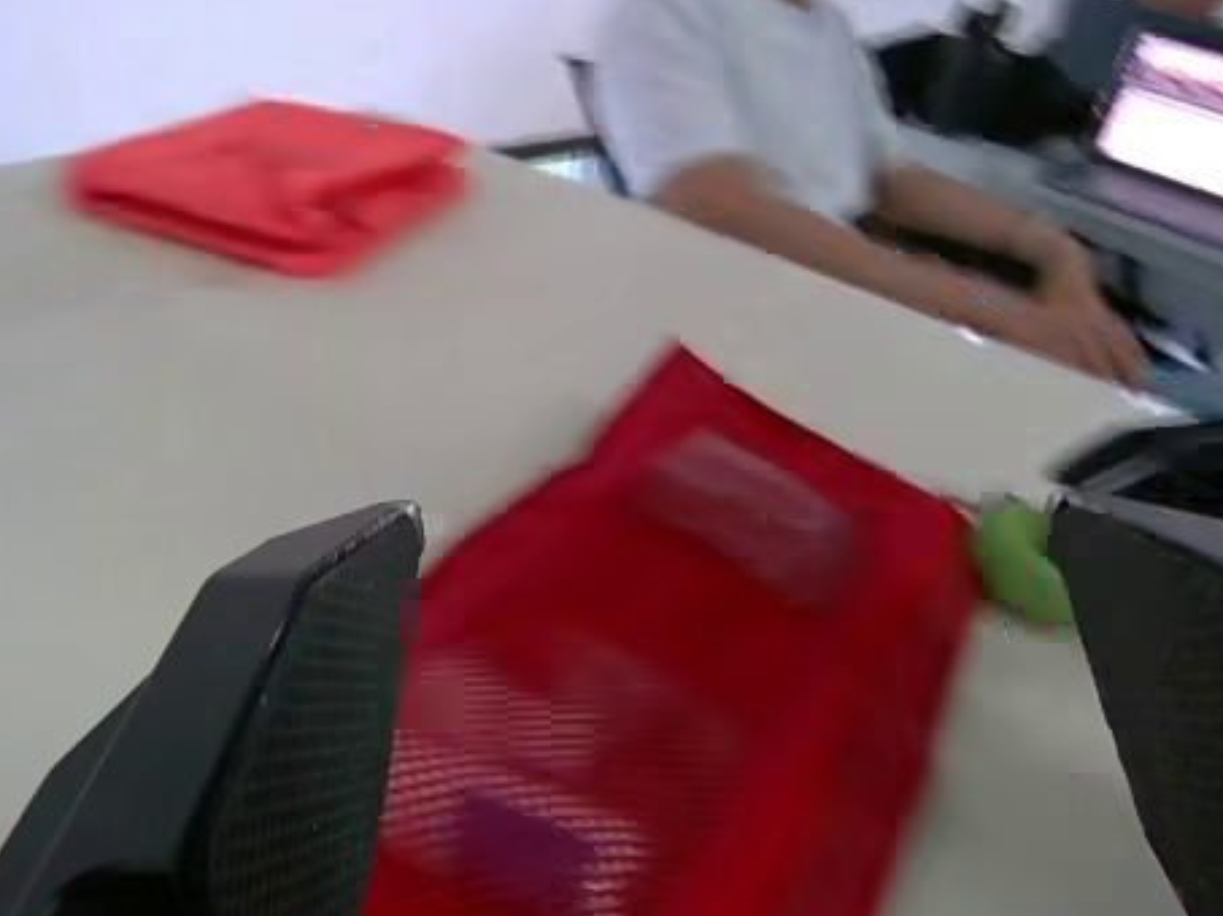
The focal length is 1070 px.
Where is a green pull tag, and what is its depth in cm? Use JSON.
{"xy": [1016, 563], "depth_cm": 41.1}
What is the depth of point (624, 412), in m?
0.470
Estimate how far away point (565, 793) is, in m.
0.279
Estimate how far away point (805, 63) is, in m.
1.096
